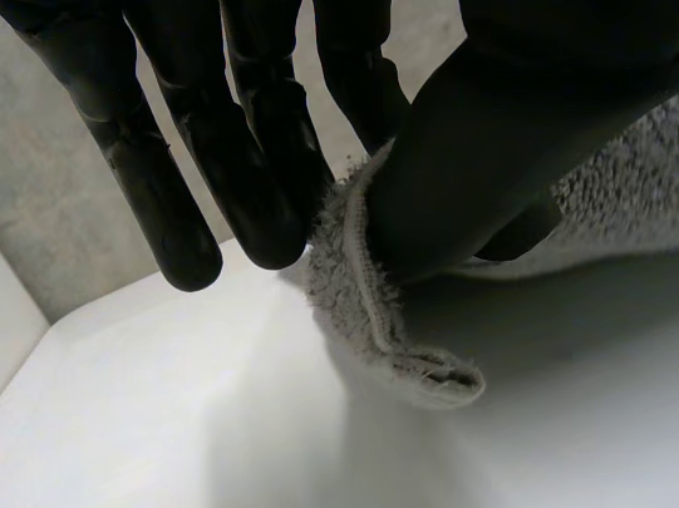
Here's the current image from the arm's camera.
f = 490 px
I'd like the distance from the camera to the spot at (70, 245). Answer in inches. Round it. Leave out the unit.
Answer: 25
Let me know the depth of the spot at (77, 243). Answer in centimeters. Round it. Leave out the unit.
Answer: 65
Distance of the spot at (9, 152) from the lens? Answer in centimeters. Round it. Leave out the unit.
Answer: 60
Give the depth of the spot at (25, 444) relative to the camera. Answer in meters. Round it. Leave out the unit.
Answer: 0.38
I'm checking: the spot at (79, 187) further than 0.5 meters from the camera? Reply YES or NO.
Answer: YES.
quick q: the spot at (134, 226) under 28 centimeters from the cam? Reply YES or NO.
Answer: NO.
